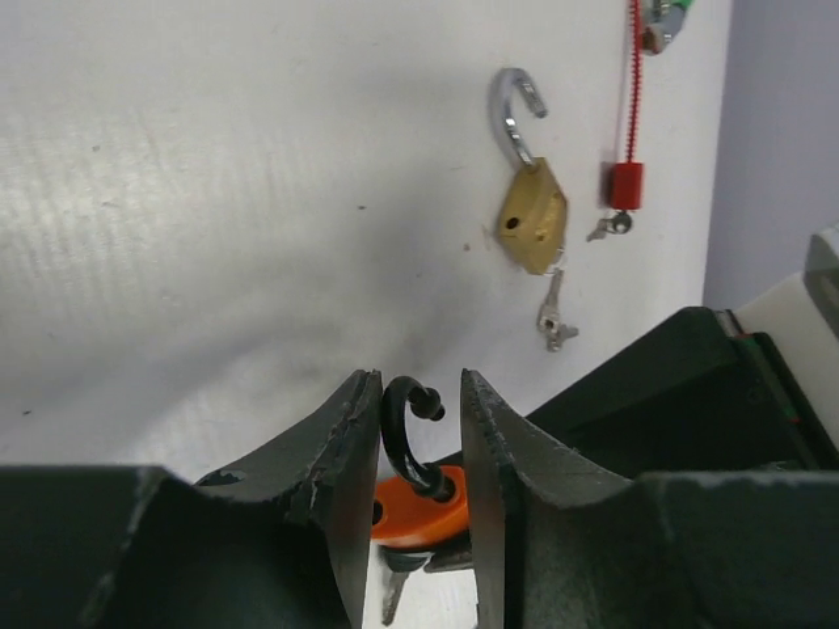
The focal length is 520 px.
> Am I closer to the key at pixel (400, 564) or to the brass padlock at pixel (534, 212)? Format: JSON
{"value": "key"}
